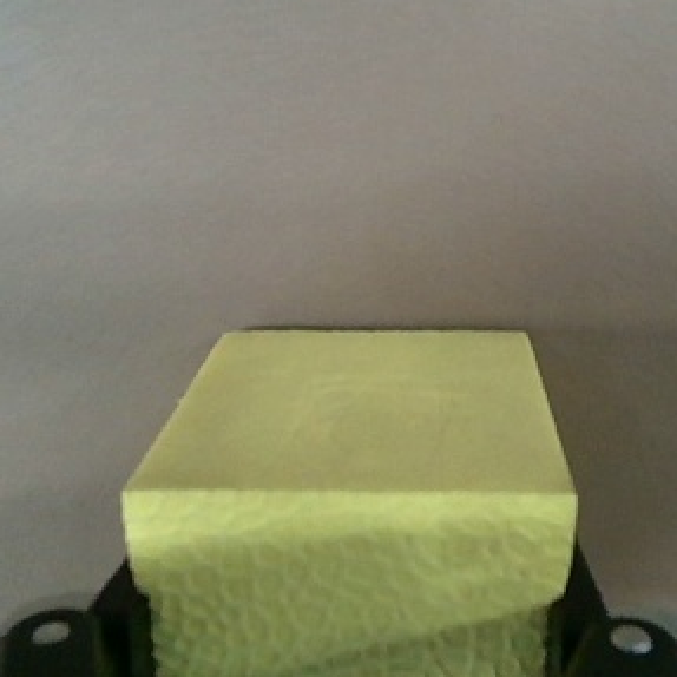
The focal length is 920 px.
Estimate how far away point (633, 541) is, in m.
0.188
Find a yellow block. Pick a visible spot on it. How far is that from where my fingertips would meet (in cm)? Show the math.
Where the fingertips would meet: pixel (365, 580), depth ≈ 16.4 cm
Yellow block: pixel (350, 508), depth ≈ 11.7 cm
Forward = object depth − fingertip depth = 11.7 − 16.4 = -4.7 cm
Right of the fingertips ≈ 0.1 cm
Down from the fingertips ≈ -2.7 cm
Straight-line distance = √(forward² + right² + down²) = √((-4.7)² + 0.1² + (-2.7)²) = 5.4 cm
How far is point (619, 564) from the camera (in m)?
0.189
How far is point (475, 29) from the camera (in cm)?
16.2
